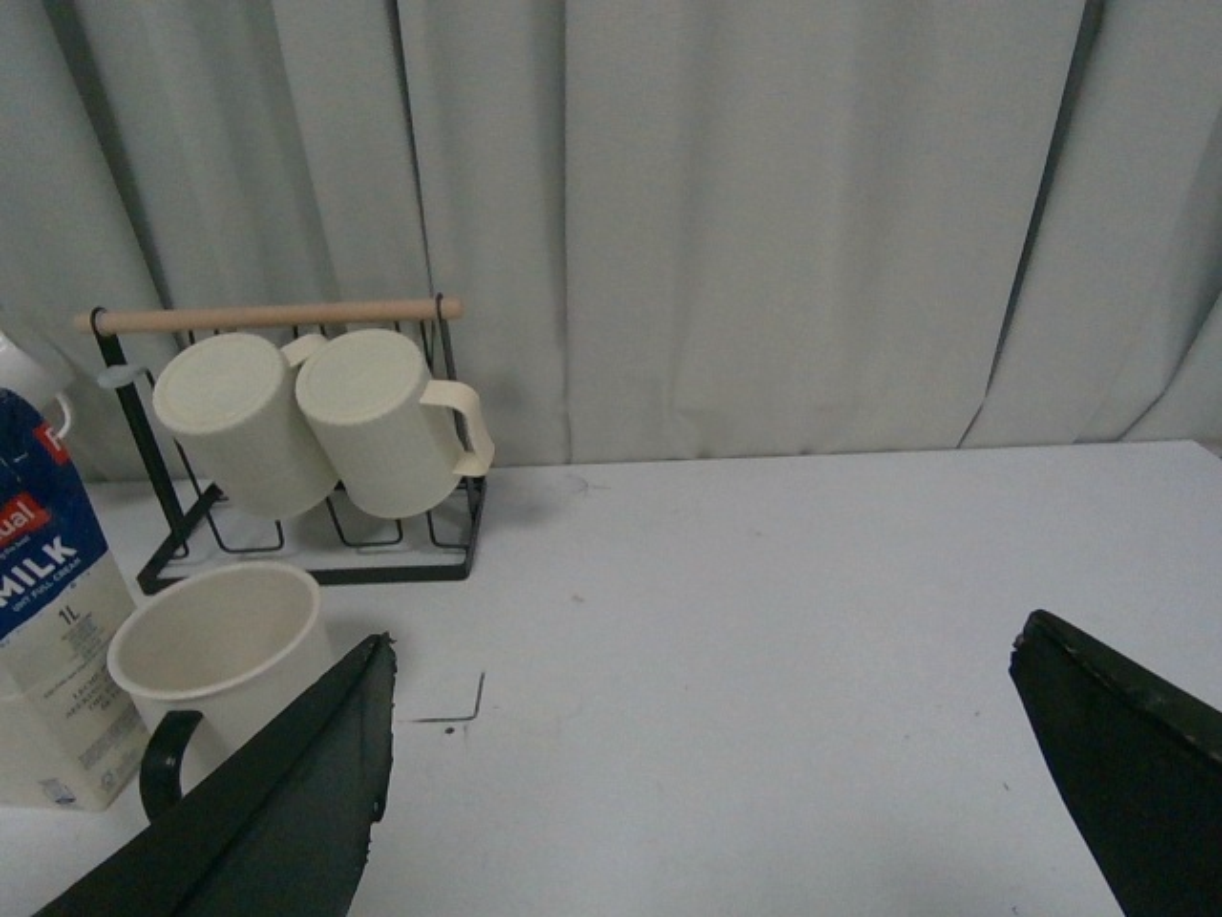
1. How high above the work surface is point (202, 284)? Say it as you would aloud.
One hundred seventy-six millimetres
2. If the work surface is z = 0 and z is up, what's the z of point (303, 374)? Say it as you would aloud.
One hundred sixty millimetres
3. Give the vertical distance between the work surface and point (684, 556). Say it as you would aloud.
Zero millimetres
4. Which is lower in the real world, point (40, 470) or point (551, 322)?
Point (551, 322)
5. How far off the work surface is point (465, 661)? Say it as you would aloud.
Zero millimetres
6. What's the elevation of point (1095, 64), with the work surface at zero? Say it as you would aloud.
Three hundred three millimetres
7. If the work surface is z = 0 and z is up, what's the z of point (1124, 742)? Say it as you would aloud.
Two hundred sixty-seven millimetres
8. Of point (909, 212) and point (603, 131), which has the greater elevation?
Point (603, 131)
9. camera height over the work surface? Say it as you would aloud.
Three hundred thirty-five millimetres
